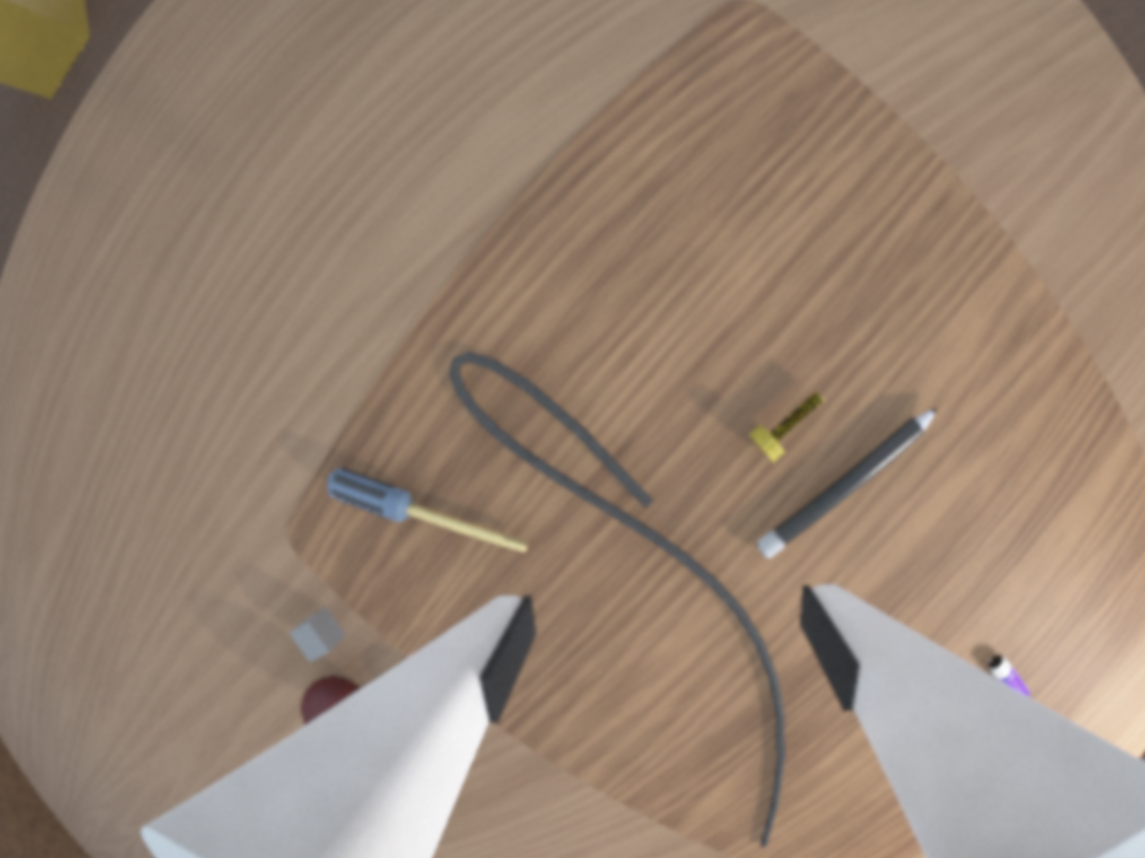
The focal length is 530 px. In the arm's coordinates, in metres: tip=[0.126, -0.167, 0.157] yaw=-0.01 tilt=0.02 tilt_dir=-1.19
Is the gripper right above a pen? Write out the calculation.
Pen: pixel (845, 484)
Going straight down, the gripper lands at: (662, 497)
Gap right in the picture ≈ 0.075 m
Gap up in the picture ≈ 0.004 m
Picture right, in the arm's axes = (cos(yaw), sin(yaw)) = (cos(-0.01), sin(-0.01)) = (1.000, -0.010)
Picture up, in the arm's axes = (-sin(yaw), cos(yaw)) = (0.010, 1.000)
Move = gap right × picture right + gap up × picture up = 0.075 × (1.000, -0.010) + 0.004 × (0.010, 1.000) = (0.075, 0.003) m
Goal = tip + move = (0.126, -0.167) + (0.075, 0.003) = (0.201, -0.164) m
Distance to move = √(0.075² + 0.003²) = 0.075 m
Lined up (within 0.02 m)? 0.075 ≥ 0.02, so no
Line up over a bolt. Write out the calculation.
Bolt: pixel (784, 425)
Going straight down, the gripper lands at: (662, 497)
Gap right in the picture ≈ 0.049 m
Gap up in the picture ≈ 0.029 m
Picture right, in the arm's axes = (cos(yaw), sin(yaw)) = (cos(-0.01), sin(-0.01)) = (1.000, -0.010)
Picture up, in the arm's axes = (-sin(yaw), cos(yaw)) = (0.010, 1.000)
Move = gap right × picture right + gap up × picture up = 0.049 × (1.000, -0.010) + 0.029 × (0.010, 1.000) = (0.049, 0.029) m
Goal = tip + move = (0.126, -0.167) + (0.049, 0.029) = (0.175, -0.138) m
Distance to move = √(0.049² + 0.029²) = 0.057 m
Lined up before the move (within 0.02 m)? 0.057 ≥ 0.02, so no
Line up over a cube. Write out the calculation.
Cube: pixel (317, 635)
Going straight down, the gripper lands at: (662, 497)
Gap right in the picture ≈ -0.170 m
Gap up in the picture ≈ -0.066 m
Picture right, in the arm's axes = (cos(yaw), sin(yaw)) = (cos(-0.01), sin(-0.01)) = (1.000, -0.010)
Picture up, in the arm's axes = (-sin(yaw), cos(yaw)) = (0.010, 1.000)
Move = gap right × picture right + gap up × picture up = -0.170 × (1.000, -0.010) + (-0.066) × (0.010, 1.000) = (-0.171, -0.064) m
Goal = tip + move = (0.126, -0.167) + (-0.171, -0.064) = (-0.045, -0.231) m
Distance to move = √((-0.171)² + (-0.064)²) = 0.183 m
Lined up before the move (within 0.02 m)? 0.183 ≥ 0.02, so no
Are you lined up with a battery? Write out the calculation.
Battery: pixel (1006, 673)
Going straight down, the gripper lands at: (662, 497)
Gap right in the picture ≈ 0.183 m
Gap up in the picture ≈ -0.110 m
Picture right, in the arm's axes = (cos(yaw), sin(yaw)) = (cos(-0.01), sin(-0.01)) = (1.000, -0.010)
Picture up, in the arm's axes = (-sin(yaw), cos(yaw)) = (0.010, 1.000)
Move = gap right × picture right + gap up × picture up = 0.183 × (1.000, -0.010) + (-0.110) × (0.010, 1.000) = (0.182, -0.112) m
Goal = tip + move = (0.126, -0.167) + (0.182, -0.112) = (0.308, -0.279) m
Distance to move = √(0.182² + (-0.112)²) = 0.214 m
Lined up (within 0.02 m)? 0.214 ≥ 0.02, so no
